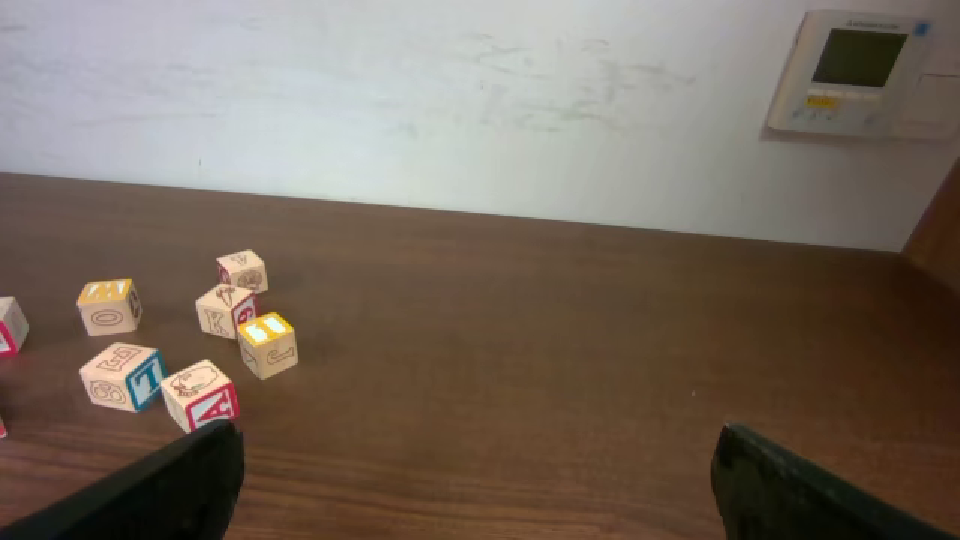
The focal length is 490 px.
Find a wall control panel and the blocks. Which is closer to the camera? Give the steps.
Wall control panel: pixel (858, 75), depth ≈ 53.0 cm
Blocks: pixel (203, 396), depth ≈ 28.9 cm
Depths: 28.9 < 53.0
Answer: blocks
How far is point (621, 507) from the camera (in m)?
0.282
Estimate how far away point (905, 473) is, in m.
0.323
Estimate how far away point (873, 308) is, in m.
0.515
